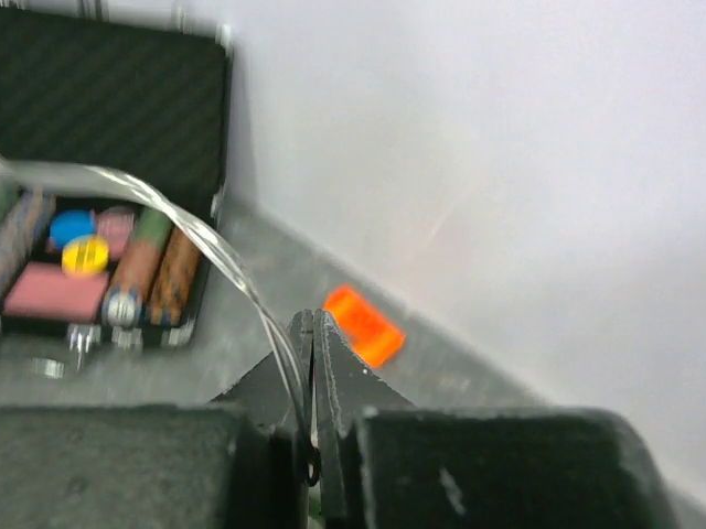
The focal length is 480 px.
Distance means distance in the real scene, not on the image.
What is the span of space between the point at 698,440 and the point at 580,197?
26.2 cm

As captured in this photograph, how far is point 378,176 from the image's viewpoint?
1.746 ft

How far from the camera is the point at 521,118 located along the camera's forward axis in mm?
417

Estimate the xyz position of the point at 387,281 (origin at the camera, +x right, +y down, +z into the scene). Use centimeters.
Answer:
(4.2, 2.1, 60.1)

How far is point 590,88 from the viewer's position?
37.8 centimetres

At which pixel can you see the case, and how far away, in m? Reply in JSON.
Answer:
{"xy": [96, 99], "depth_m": 0.552}

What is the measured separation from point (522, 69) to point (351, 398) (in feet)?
1.28

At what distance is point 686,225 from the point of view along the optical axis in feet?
1.27

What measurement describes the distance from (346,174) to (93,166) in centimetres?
32.5

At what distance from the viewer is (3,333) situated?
44.7 centimetres

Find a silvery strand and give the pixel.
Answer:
(184, 226)

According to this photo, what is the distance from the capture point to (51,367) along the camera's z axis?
1.454 ft

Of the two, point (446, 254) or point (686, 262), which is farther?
point (446, 254)

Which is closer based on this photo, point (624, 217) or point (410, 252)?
point (624, 217)

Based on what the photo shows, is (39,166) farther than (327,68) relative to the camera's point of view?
Yes

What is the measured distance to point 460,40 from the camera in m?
0.41

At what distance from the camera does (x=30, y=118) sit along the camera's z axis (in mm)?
553

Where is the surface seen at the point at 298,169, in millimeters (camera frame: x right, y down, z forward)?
(-70, -120, 597)

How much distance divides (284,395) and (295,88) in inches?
20.14
